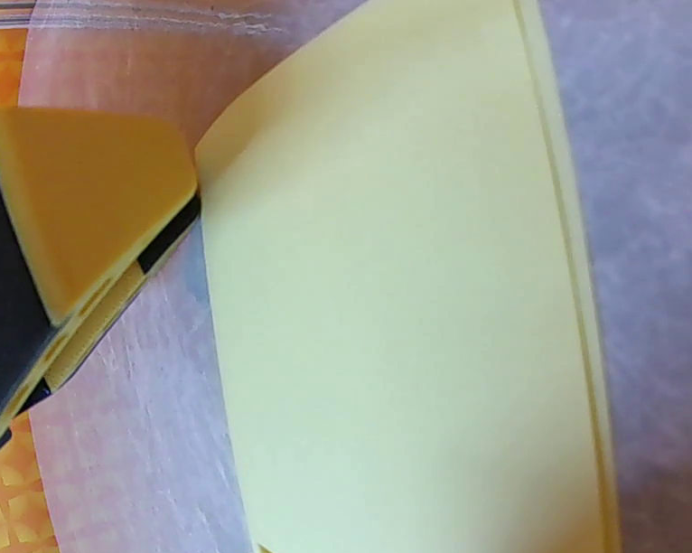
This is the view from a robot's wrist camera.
What depth does the camera see the spot at x=123, y=408 at?
=> 22.3 cm.
Please compare the spot at x=330, y=173 and the spot at x=631, y=229 and say which is nearer to the camera.
=> The spot at x=631, y=229.
how far is the spot at x=330, y=173 from the spot at x=631, y=229 in real life
=> 5.4 cm.
Need depth of the spot at x=37, y=163 from the camera.
=> 8.0 cm.
Distance of the spot at x=595, y=250 from the lens?
=> 6.3 cm.
Figure out the depth difference between the spot at x=120, y=146 and the closer spot at x=640, y=450
=> 3.7 cm.
Work out how far the spot at x=120, y=146 is from the spot at x=123, y=408.
=> 15.5 cm.
